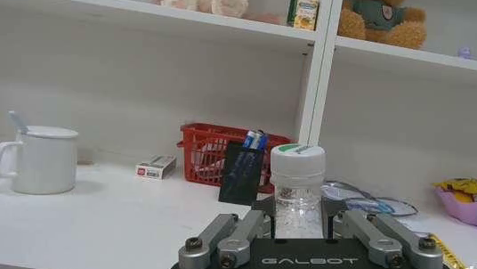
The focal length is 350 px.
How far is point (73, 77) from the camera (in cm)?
90.2
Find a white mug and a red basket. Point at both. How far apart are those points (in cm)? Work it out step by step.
White mug: at (40, 159), depth ≈ 53.8 cm
Red basket: at (213, 152), depth ≈ 74.4 cm
Gap across the image ≈ 23.0 cm
Depth gap = 74.4 - 53.8 = 20.6 cm
Distance = √(gap across the image² + depth gap²) = √(23.0² + 20.6²) = 30.9 cm
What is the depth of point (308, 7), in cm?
70.3
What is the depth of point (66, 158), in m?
0.562
